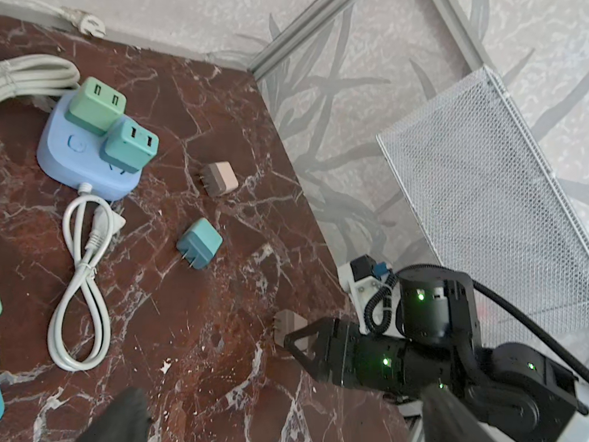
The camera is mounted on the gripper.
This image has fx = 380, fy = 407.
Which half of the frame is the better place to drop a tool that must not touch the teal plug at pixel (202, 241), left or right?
right

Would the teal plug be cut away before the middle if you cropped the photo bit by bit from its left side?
yes

